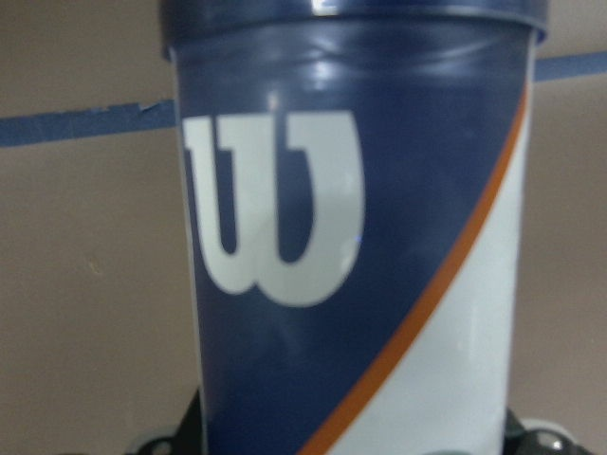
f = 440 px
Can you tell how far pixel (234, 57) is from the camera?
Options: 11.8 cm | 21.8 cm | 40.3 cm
11.8 cm
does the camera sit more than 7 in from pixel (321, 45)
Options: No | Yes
No
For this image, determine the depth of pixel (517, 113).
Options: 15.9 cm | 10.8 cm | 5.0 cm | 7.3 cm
15.9 cm
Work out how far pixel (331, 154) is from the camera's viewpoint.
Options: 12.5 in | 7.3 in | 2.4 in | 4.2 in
4.2 in
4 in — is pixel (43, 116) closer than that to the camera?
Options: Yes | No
No
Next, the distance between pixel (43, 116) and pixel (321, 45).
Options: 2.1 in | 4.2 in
4.2 in
